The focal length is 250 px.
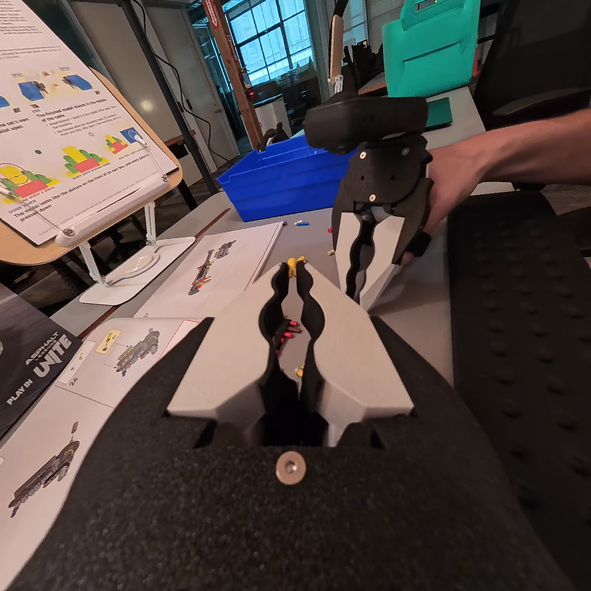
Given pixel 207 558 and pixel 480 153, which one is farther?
pixel 480 153

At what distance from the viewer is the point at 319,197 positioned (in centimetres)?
47.5

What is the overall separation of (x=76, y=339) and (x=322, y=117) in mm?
433

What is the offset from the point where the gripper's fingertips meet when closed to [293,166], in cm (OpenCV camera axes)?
(-0.3, -21.5, 28.8)

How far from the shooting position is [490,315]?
19.8 centimetres

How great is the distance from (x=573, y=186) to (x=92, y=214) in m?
2.089

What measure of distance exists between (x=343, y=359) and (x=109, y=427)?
2.53 inches

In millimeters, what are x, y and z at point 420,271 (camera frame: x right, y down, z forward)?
(143, -28, 284)

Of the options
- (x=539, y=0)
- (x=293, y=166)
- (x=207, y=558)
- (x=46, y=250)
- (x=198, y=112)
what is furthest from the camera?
(x=198, y=112)

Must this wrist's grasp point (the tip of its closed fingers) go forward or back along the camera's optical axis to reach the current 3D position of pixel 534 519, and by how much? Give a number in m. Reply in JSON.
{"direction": "back", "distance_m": 0.038}

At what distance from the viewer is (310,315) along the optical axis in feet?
0.359

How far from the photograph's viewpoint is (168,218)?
3.408 metres

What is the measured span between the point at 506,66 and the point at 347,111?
1.309 meters

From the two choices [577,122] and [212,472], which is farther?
[577,122]

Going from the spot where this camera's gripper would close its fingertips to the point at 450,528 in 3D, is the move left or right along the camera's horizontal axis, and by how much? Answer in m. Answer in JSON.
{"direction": "right", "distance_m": 0.026}

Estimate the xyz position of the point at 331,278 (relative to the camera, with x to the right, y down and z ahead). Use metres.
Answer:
(0.047, -0.022, 0.322)

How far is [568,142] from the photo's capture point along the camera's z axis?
22.8 cm

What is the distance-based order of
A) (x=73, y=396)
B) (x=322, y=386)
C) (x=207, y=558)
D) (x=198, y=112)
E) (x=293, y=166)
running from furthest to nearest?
(x=198, y=112) > (x=293, y=166) > (x=73, y=396) > (x=322, y=386) > (x=207, y=558)

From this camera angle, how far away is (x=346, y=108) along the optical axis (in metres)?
0.149

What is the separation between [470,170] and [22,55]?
25.16 inches

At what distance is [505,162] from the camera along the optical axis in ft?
0.775

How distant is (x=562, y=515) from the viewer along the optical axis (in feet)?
0.372

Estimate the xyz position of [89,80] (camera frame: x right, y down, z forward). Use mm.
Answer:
(-356, -370, 428)

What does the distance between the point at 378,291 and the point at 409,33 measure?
1.202 m

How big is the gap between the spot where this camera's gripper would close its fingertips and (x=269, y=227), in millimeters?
364

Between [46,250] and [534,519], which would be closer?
[534,519]

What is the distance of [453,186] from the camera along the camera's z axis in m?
0.233
